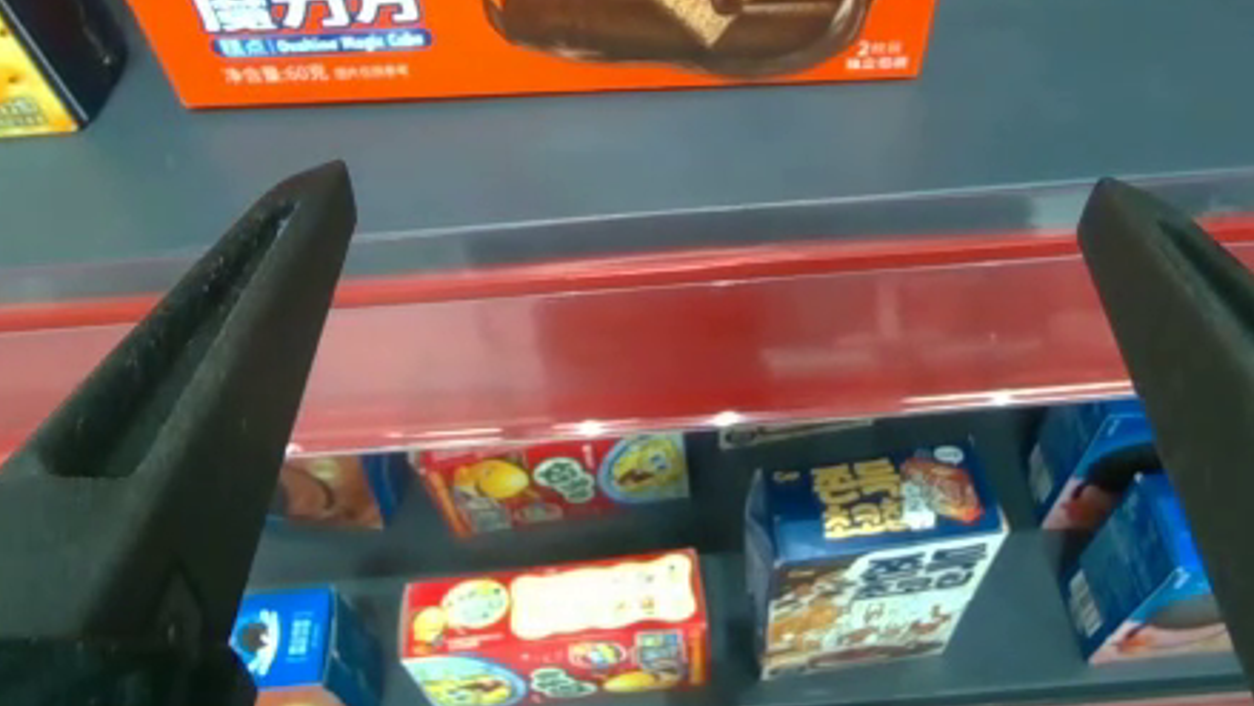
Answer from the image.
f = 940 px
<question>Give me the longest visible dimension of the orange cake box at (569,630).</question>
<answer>Roughly 140 millimetres.</answer>
